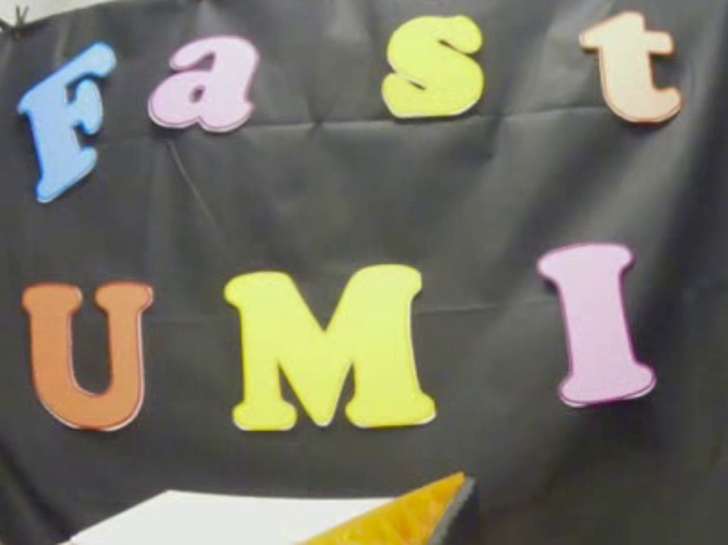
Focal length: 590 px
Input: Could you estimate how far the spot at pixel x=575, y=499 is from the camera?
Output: Depth: 33.7 inches.
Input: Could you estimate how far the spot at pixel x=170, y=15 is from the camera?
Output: Depth: 44.5 inches.
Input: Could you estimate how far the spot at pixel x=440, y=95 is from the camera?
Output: Depth: 40.2 inches.
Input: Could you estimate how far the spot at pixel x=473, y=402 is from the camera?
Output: Depth: 35.8 inches.
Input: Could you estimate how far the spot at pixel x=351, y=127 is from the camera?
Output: Depth: 40.7 inches.
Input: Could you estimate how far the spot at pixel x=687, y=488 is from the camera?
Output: Depth: 32.8 inches.
